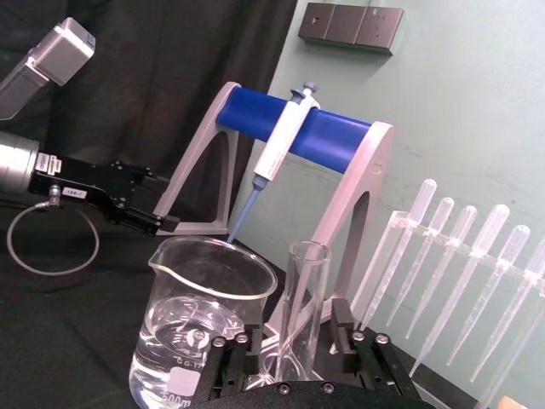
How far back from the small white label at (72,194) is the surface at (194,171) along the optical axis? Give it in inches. 24.1
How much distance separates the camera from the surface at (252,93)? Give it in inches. 20.4
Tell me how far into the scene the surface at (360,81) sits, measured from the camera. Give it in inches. 32.5
